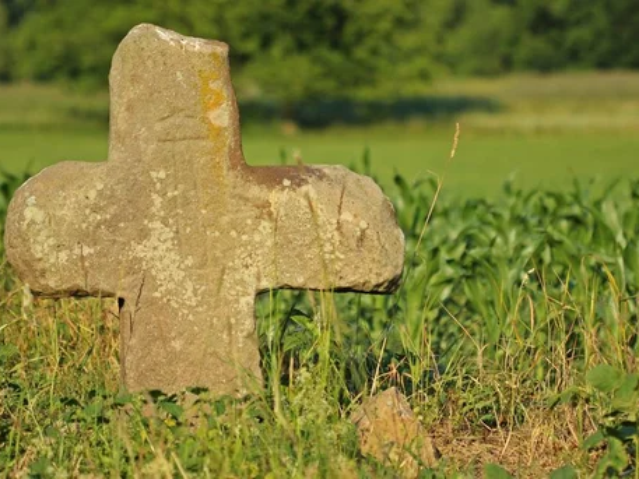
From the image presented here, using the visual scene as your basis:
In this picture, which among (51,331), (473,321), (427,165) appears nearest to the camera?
(51,331)

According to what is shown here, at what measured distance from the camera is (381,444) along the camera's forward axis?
8002 millimetres

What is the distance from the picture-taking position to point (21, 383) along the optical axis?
30.8 feet

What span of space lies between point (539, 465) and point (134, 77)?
183 cm

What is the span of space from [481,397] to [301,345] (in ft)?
2.24

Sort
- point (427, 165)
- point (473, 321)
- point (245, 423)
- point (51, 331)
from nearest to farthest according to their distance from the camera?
point (245, 423), point (51, 331), point (473, 321), point (427, 165)

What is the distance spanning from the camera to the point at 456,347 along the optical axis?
11.5m

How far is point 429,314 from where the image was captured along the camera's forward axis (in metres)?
15.2

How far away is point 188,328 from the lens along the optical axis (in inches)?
363

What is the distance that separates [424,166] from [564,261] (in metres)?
39.9

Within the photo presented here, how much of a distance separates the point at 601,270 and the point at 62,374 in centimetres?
600

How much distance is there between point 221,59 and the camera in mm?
9079

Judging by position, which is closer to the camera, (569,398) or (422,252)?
(569,398)

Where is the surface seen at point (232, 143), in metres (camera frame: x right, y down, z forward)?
(-0.29, -0.32, 9.13)

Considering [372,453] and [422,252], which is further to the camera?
[422,252]

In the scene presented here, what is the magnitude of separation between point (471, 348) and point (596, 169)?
44.5m

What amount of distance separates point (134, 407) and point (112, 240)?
83 cm

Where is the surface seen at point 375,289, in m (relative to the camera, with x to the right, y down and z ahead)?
(0.18, 0.17, 9.08)

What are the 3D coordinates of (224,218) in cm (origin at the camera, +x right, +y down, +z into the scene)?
(-32, -7, 913)

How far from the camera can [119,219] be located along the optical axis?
9.11 metres

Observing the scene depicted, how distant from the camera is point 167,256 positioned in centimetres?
917

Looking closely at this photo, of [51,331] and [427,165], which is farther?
[427,165]

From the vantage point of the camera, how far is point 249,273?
9.21m
